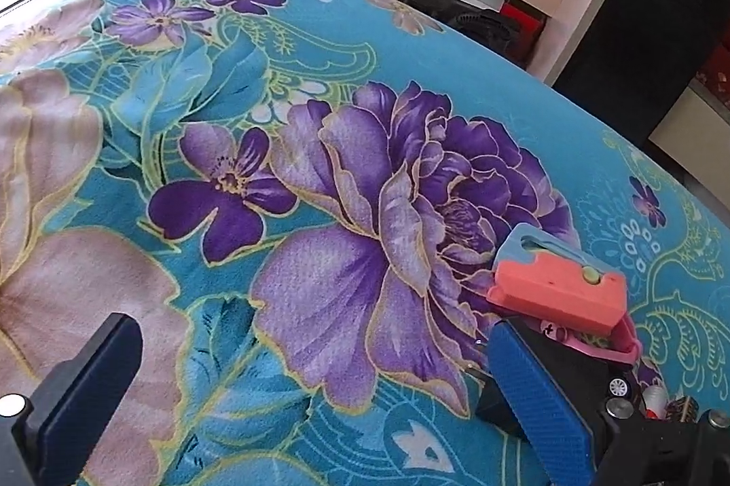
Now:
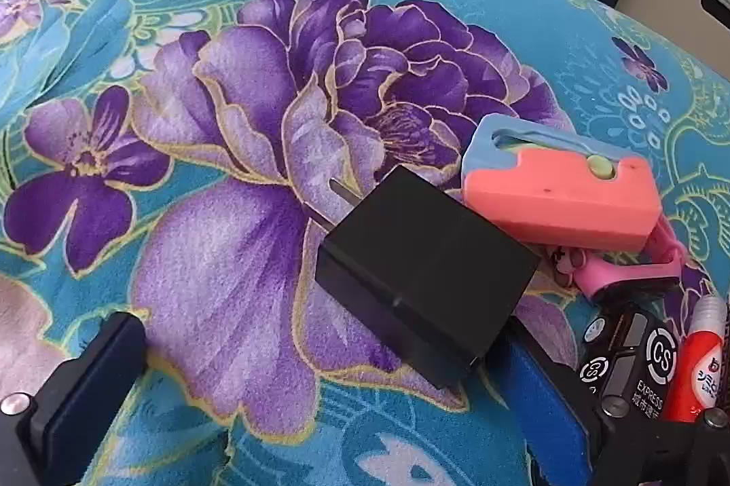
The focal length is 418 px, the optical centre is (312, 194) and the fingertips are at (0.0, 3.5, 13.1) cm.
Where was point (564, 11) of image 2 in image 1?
[597, 147]
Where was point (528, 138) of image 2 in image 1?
[545, 245]
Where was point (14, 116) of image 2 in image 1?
[170, 124]
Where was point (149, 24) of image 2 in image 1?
[282, 82]
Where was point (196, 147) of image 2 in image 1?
[318, 196]
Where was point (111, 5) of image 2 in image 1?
[248, 51]
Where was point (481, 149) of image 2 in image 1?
[512, 246]
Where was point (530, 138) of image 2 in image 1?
[546, 245]
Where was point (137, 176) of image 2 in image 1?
[270, 204]
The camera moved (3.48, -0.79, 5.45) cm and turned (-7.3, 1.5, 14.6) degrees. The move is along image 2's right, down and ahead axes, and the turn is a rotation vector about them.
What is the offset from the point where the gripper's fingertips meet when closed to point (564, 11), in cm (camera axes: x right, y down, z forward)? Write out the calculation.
Same point in image 1: (597, 147)
Lens distortion: too large to triangulate
Depth ≈ 21.9 cm
Right of the camera ≈ 16.6 cm
Down from the camera ≈ -12.1 cm
From the fingertips = (right, down, depth) − fingertips = (16.6, -12.1, 21.9) − (0.0, 3.5, 13.1) = (16.6, -15.6, 8.8) cm
Between the fingers? no
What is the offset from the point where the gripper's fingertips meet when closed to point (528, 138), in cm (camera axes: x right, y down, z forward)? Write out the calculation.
Same point in image 1: (545, 245)
Lens distortion: too large to triangulate
Depth ≈ 13.6 cm
Right of the camera ≈ 7.8 cm
Down from the camera ≈ -2.1 cm
From the fingertips = (right, down, depth) − fingertips = (7.8, -2.1, 13.6) − (0.0, 3.5, 13.1) = (7.8, -5.6, 0.5) cm
Between the fingers? no
